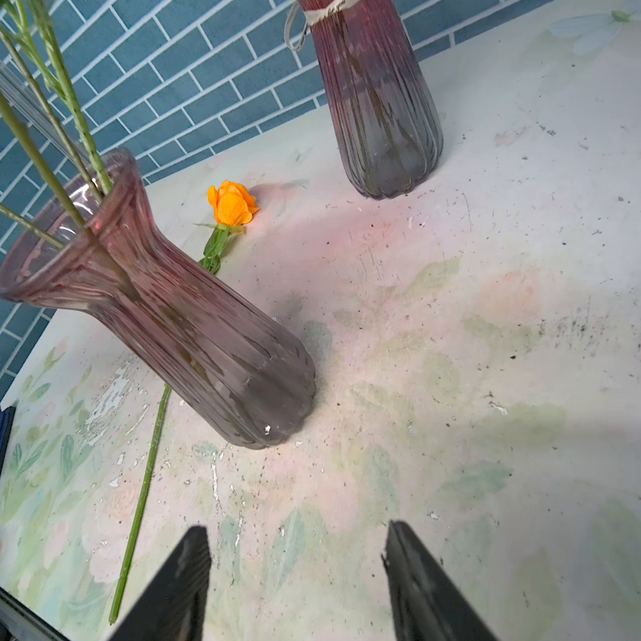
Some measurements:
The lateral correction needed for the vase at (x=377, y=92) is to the right.
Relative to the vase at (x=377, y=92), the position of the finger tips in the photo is lower.
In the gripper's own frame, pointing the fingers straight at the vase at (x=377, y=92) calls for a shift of 3 inches to the right and 5 inches up.
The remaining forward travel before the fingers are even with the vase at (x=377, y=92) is 13 inches.
